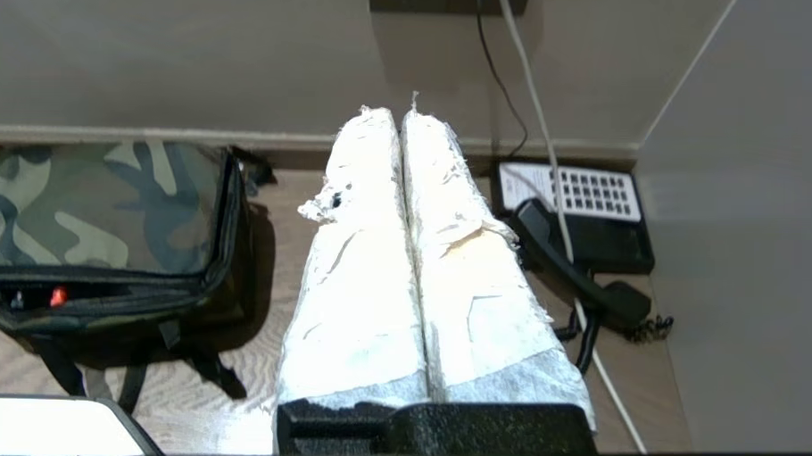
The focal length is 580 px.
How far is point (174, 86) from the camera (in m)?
0.808
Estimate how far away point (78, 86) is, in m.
0.819
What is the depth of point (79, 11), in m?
0.708
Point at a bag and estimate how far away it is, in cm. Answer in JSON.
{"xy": [101, 247], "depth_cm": 67.4}
